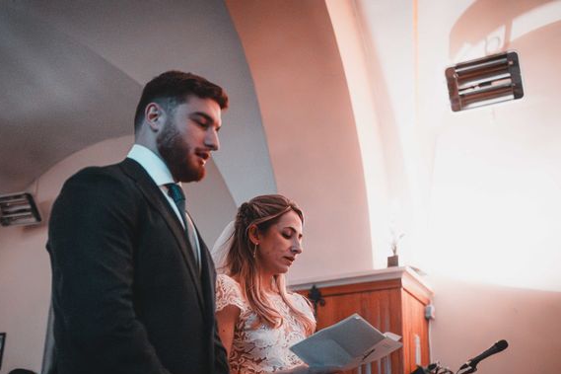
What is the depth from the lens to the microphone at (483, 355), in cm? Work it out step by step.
Edge pixels: (460, 369), (506, 340)
True size across the line of sight ≈ 29.7 cm
Size in pixels = sqrt((506 - 460)^2 + (369 - 340)^2) = 54 px
Focal length ≈ 600 px
Distance from the camera = focal length * true size / size in pixels = 600 * 29.7 / 54 = 330.0 cm
